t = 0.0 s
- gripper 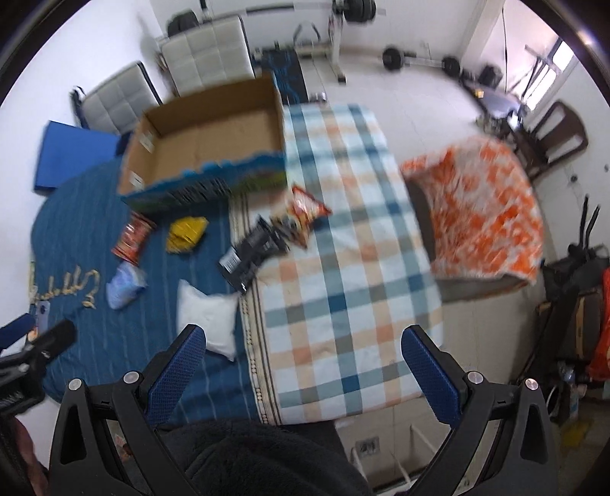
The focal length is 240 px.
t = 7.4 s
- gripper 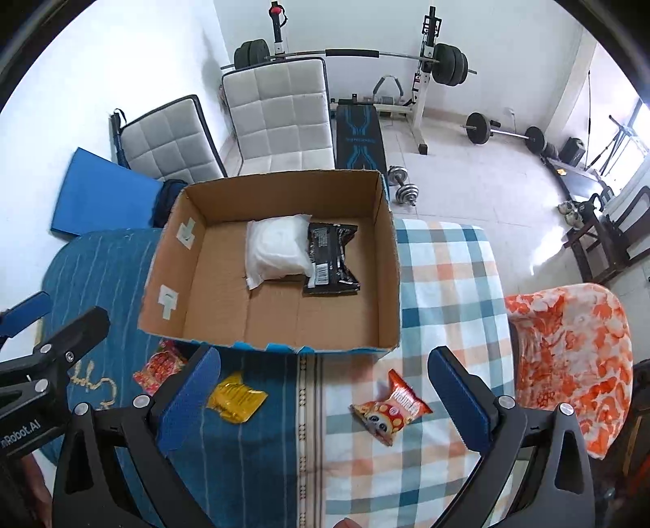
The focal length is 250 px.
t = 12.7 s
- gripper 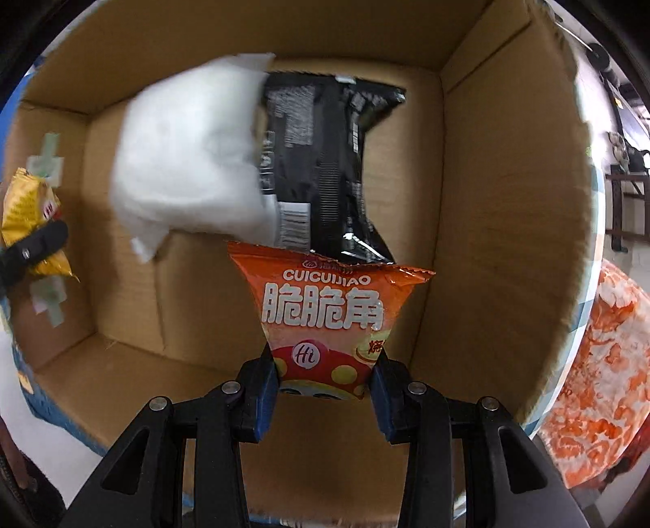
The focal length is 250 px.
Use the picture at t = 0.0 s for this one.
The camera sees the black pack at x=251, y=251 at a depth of 15 in.
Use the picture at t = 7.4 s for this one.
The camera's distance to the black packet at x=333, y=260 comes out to 14 in.
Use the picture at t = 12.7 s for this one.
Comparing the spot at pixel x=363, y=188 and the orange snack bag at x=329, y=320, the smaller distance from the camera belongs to the orange snack bag at x=329, y=320.
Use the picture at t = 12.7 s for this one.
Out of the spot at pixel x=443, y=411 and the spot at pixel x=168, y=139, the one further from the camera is the spot at pixel x=168, y=139.
